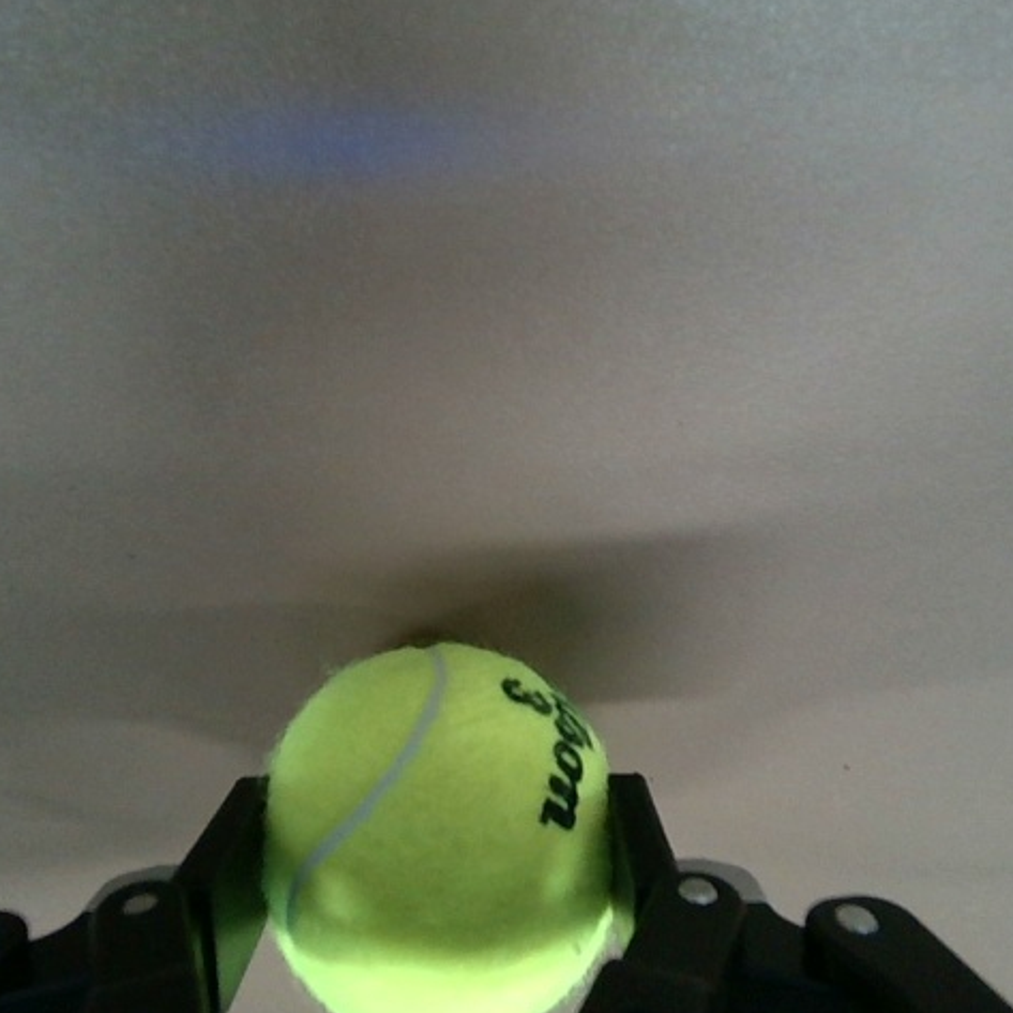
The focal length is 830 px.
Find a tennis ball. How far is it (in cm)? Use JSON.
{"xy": [435, 859], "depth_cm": 12.3}
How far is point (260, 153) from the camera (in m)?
0.118
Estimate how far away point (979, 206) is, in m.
0.123
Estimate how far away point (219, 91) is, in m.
0.113
